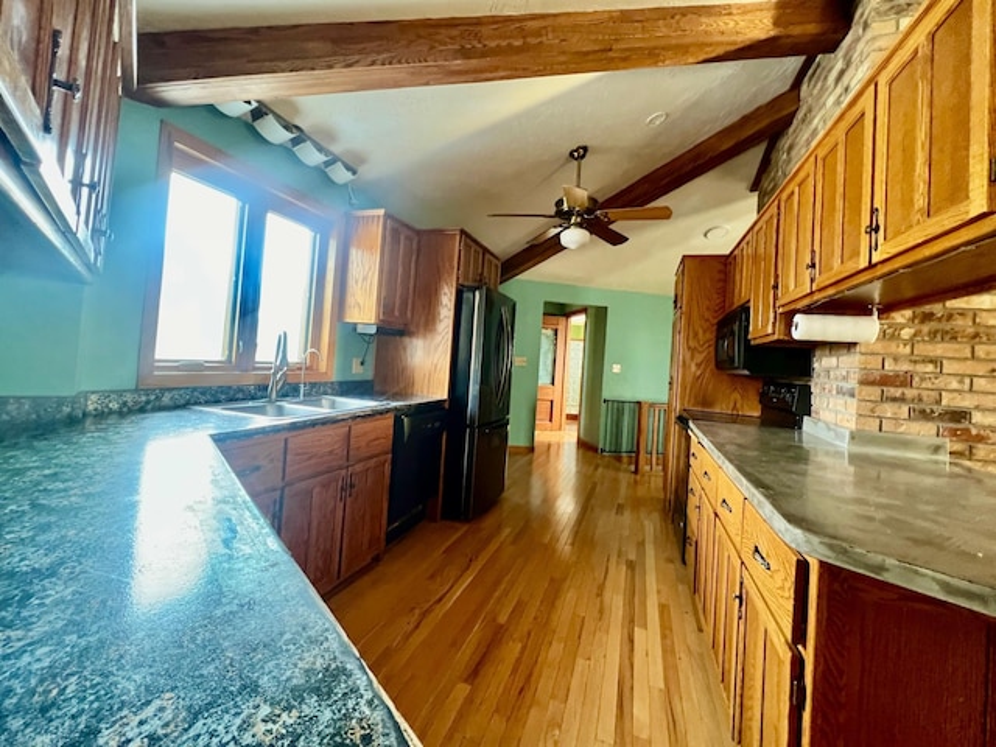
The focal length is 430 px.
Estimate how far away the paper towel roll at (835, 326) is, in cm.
170.5
